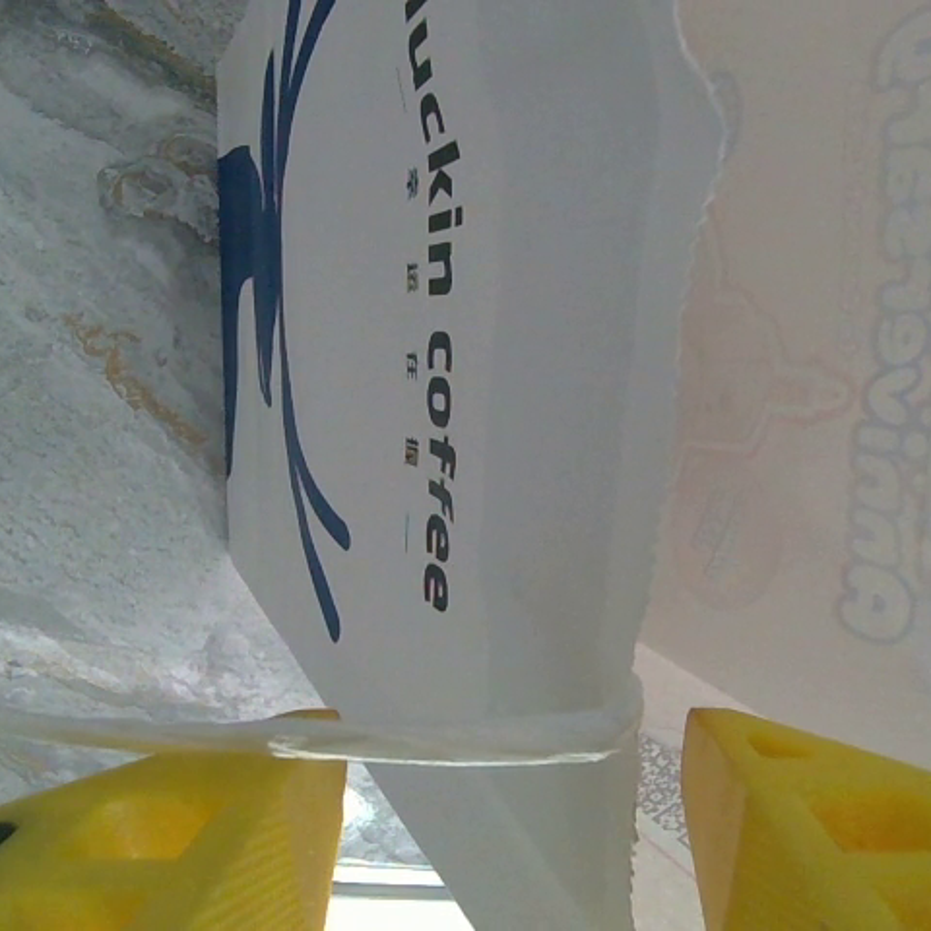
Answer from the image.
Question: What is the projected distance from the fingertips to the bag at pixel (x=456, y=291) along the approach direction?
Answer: ~5.9 centimeters

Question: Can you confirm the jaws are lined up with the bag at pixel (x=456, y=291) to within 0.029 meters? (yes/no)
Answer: no

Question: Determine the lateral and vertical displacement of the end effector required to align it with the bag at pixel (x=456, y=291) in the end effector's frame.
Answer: 1.0 centimeters left, 4.3 centimeters up

